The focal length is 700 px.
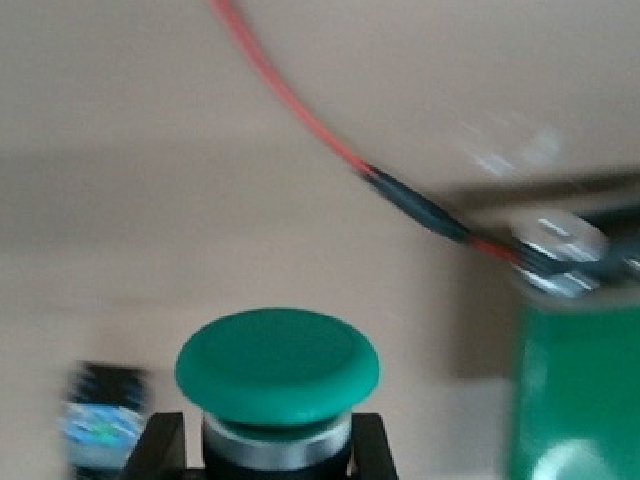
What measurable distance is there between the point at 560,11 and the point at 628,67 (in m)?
0.041

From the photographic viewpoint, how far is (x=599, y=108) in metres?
0.292

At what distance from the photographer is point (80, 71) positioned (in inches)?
10.40

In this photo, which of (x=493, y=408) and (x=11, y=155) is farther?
(x=493, y=408)

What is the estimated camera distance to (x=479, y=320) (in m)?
0.348

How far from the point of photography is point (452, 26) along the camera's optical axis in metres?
0.268

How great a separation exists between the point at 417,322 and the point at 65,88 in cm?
19.4

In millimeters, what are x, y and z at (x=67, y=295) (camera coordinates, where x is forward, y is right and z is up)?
(319, -116, -25)

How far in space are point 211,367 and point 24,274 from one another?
0.695ft

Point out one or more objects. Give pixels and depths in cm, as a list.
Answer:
- green button (275,369): 13.2 cm

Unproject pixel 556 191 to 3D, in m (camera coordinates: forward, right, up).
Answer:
(0.312, 0.106, 0.022)

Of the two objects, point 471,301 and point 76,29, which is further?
point 471,301

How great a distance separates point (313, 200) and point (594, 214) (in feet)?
0.374

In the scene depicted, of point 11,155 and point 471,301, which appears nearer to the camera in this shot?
point 11,155

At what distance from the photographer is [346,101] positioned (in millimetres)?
280

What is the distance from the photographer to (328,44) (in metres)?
0.267

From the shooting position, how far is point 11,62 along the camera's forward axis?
0.260 meters

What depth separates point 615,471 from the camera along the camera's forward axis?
0.310 metres
